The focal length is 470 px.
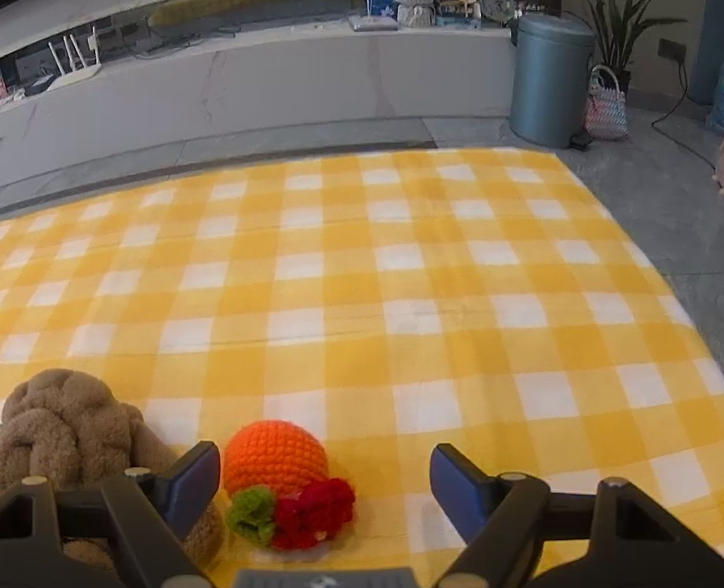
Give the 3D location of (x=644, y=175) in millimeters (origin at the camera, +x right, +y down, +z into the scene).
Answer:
(869, -382, 1232)

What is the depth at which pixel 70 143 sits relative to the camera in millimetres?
1362

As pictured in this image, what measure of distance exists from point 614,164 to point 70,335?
4.812 feet

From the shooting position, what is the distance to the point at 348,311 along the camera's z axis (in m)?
0.237

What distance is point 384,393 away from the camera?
0.200 metres

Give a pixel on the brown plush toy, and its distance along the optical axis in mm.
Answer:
[70,438], 124 mm

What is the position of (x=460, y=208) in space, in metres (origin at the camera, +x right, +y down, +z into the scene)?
(0.066, -0.057, 0.306)

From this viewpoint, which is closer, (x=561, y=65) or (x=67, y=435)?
(x=67, y=435)

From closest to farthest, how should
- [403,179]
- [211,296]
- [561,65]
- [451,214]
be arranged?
[211,296] → [451,214] → [403,179] → [561,65]

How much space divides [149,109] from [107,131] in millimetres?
176

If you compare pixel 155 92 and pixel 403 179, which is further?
pixel 155 92

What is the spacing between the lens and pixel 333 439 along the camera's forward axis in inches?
7.21

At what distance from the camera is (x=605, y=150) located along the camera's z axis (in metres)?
1.343

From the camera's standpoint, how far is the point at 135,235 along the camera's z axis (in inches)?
11.83

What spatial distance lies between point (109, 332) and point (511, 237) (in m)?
0.242

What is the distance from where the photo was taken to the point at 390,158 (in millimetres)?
362

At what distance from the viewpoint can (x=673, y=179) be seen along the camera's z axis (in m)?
1.225

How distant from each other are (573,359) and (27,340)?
0.988 feet

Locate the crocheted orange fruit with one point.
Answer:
(276, 460)
